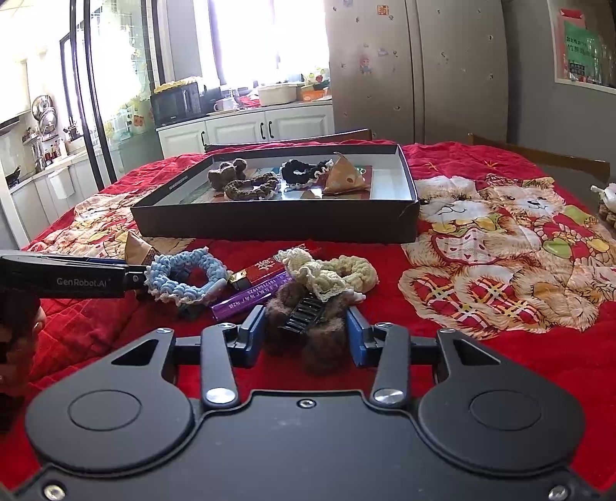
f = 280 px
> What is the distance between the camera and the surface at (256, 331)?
105 mm
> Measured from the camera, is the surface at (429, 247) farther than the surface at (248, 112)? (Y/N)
N
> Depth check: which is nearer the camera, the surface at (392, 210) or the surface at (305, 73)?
the surface at (392, 210)
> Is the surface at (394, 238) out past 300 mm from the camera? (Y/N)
N
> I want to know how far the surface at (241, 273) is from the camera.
220 mm
